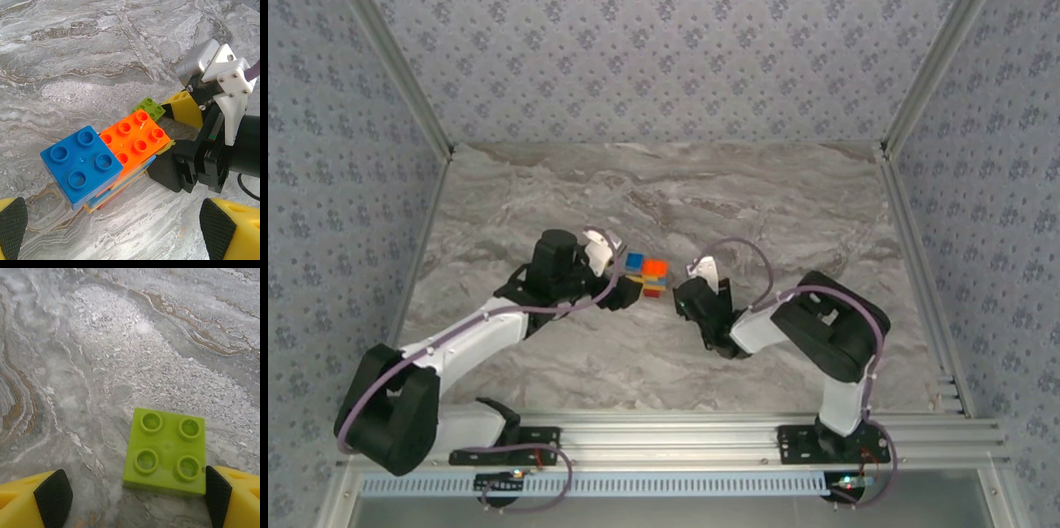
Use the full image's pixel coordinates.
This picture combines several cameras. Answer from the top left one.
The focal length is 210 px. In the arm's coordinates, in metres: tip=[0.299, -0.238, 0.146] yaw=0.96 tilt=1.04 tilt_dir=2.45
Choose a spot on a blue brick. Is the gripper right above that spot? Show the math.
Blue brick: at (81, 165)
Spot straight below the gripper: (93, 242)
Offset right in the image ≈ -0.015 m
Offset up in the image ≈ 0.023 m
Image right, in the arm's axes = (cos(yaw), sin(yaw)) = (cos(0.96), sin(0.96)) = (0.574, 0.819)
Image up, in the arm's axes = (-sin(yaw), cos(yaw)) = (-0.819, 0.574)
Move = offset right × image right + offset up × image up = -0.015 × (0.574, 0.819) + 0.023 × (-0.819, 0.574) = (-0.027, 0.001) m
Goal = tip + move = (0.299, -0.238) + (-0.027, 0.001) = (0.272, -0.237) m
Length of the move = √((-0.027)² + 0.001²) = 0.027 m
Lined up (within 0.02 m)? 0.027 ≥ 0.02, so no
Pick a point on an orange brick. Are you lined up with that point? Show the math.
Orange brick: at (135, 139)
Spot straight below the gripper: (93, 242)
Offset right in the image ≈ 0.019 m
Offset up in the image ≈ 0.052 m
Image right, in the arm's axes = (cos(yaw), sin(yaw)) = (cos(0.96), sin(0.96)) = (0.574, 0.819)
Image up, in the arm's axes = (-sin(yaw), cos(yaw)) = (-0.819, 0.574)
Move = offset right × image right + offset up × image up = 0.019 × (0.574, 0.819) + 0.052 × (-0.819, 0.574) = (-0.032, 0.045) m
Goal = tip + move = (0.299, -0.238) + (-0.032, 0.045) = (0.267, -0.193) m
Length of the move = √((-0.032)² + 0.045²) = 0.055 m
Lined up (within 0.02 m)? 0.055 ≥ 0.02, so no
